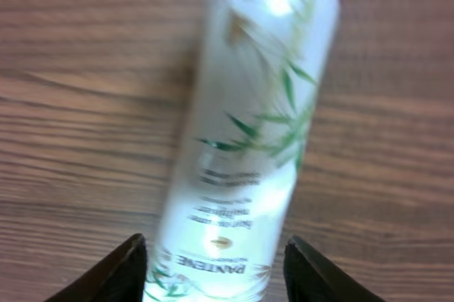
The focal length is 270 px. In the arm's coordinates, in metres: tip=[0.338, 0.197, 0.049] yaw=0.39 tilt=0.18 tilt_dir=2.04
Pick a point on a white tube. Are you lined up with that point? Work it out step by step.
White tube: at (268, 34)
Spot straight below the gripper: (215, 219)
Offset right in the picture ≈ 0.016 m
Offset up in the picture ≈ 0.071 m
Picture right, in the arm's axes = (cos(yaw), sin(yaw)) = (cos(0.39), sin(0.39)) = (0.925, 0.380)
Picture up, in the arm's axes = (-sin(yaw), cos(yaw)) = (-0.380, 0.925)
Move = offset right * picture right + offset up * picture up = 0.016 * (0.925, 0.380) + 0.071 * (-0.380, 0.925) = (-0.012, 0.072) m
Target = tip + move = (0.338, 0.197) + (-0.012, 0.072) = (0.326, 0.269) m
Distance to move = sqrt((-0.012)^2 + 0.072^2) = 0.073 m
Lined up (within 0.02 m)? 0.073 >= 0.02, so no
